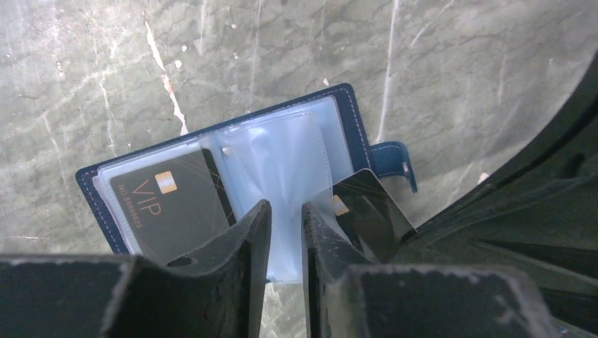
required lateral move for the black VIP credit card at (171, 193): Left
required lateral move for the card holder at (318, 116): Right
tool tip to the black VIP credit card at (171, 193) along axis: 1.2 cm
